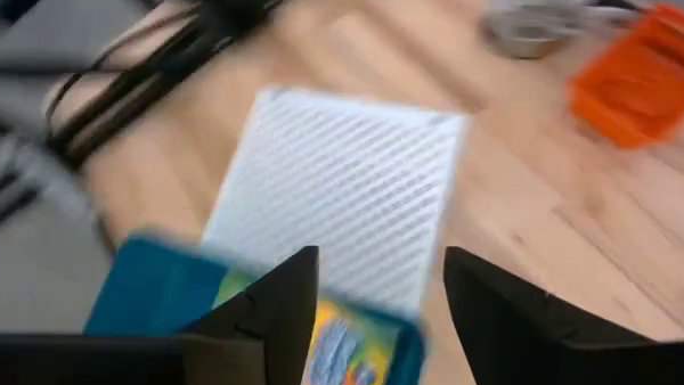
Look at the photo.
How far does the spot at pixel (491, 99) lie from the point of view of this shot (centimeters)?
49.1 centimetres

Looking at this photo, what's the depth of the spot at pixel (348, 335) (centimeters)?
30.7 centimetres

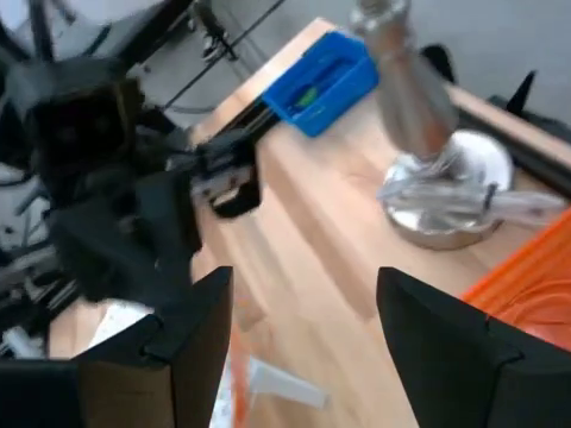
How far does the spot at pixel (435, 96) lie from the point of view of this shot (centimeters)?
30.5 centimetres

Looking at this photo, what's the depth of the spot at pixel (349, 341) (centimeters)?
40.9 centimetres

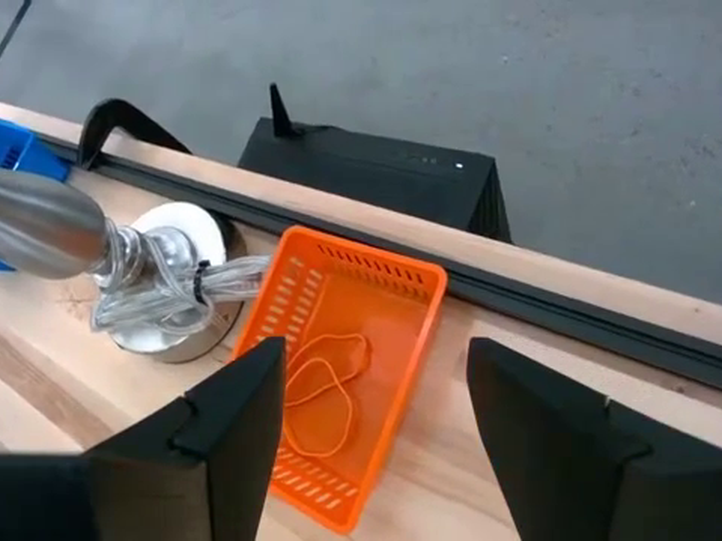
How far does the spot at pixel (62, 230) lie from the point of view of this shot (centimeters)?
27.5 centimetres

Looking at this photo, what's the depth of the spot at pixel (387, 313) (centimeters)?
33.7 centimetres

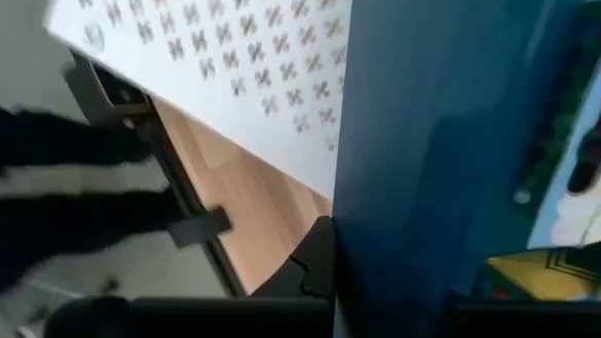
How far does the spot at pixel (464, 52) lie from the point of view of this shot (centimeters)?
4.5 centimetres

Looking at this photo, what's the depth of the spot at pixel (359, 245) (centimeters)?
7.8 centimetres

